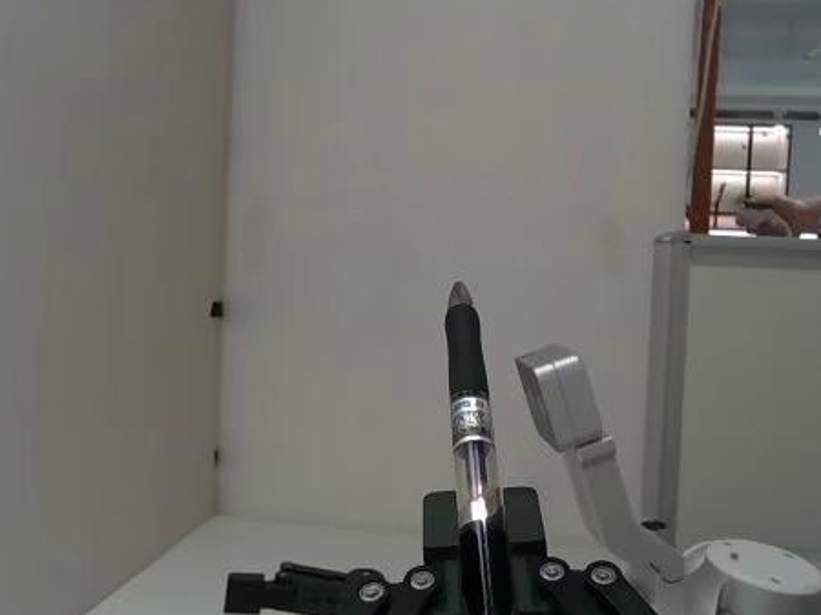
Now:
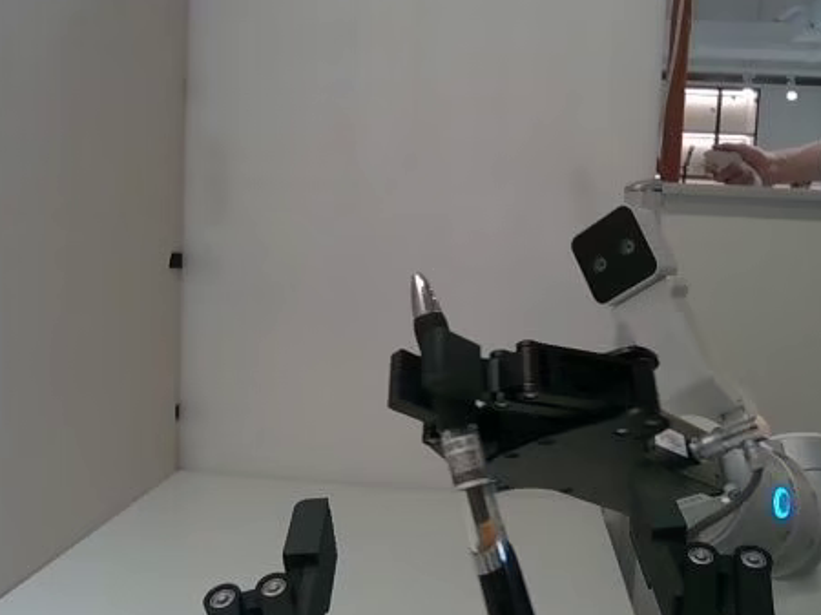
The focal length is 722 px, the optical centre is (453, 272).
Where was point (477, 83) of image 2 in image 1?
[507, 138]
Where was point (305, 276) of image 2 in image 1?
[340, 325]
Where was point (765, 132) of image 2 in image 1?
[797, 168]
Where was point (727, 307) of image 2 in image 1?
[756, 359]
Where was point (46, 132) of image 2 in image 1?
[101, 193]
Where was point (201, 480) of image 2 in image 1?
[237, 524]
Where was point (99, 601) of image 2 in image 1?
out of view
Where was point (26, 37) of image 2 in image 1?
[85, 106]
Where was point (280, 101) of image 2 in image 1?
[318, 156]
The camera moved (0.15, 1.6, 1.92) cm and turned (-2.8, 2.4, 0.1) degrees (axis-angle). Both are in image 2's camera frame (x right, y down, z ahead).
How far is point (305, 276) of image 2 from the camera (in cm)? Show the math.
Match in image 1: (340, 325)
Lens distortion: small
Corrected for the turn = (340, 325) rotated by (2.8, -2.4, -0.1) degrees = (309, 290)
Shift in y = 290 − 276 = 14 px
Pixels from centre = 290 − 272 = 18 px
Depth = (focal length × move down − pixels from centre × move ahead) / shift = (722 × 1.6 − 18 × 1.92) / 14 = (1155.2 − 34.56) / 14 = 1120.64 / 14 = 80.0 cm
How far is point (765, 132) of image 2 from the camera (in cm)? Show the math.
Match in image 1: (797, 168)
Lens distortion: small
Corrected for the turn = (797, 168) rotated by (2.8, -2.4, -0.1) degrees = (763, 133)
Shift in x = 763 − 765 = -2 px, too small to triangulate
Estimated depth ≈ 433.2 cm
